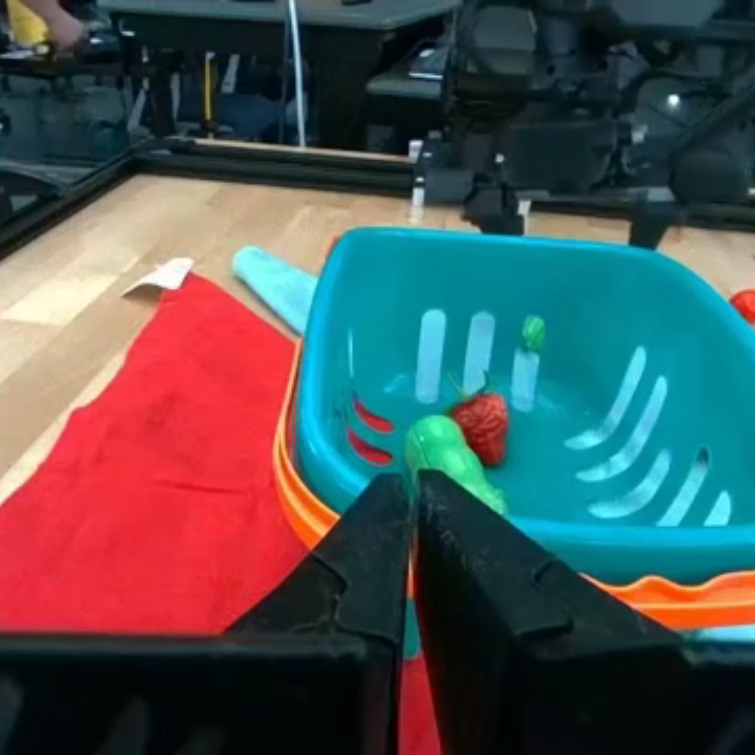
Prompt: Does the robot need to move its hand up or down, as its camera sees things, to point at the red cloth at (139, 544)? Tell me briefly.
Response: Shift down.

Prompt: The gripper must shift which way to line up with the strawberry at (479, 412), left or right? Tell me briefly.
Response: I'm going with right.

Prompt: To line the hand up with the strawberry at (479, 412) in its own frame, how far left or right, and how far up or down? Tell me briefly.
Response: The gripper should go 2.1 inches right and 2.7 inches down.

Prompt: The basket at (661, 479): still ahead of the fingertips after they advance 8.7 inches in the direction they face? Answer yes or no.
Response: no

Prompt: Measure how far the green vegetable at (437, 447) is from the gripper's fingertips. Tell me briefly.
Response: The gap is 7.3 inches.

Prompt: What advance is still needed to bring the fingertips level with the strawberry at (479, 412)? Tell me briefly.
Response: Around 8.2 inches forward.

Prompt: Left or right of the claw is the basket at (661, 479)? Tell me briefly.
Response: Right, no doubt.

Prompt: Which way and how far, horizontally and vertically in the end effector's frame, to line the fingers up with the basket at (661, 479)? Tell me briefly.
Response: Go 4.8 inches right and 3.2 inches down.

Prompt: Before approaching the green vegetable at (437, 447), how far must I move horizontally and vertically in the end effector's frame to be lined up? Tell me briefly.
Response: Move 1.1 inches right and 2.7 inches down.

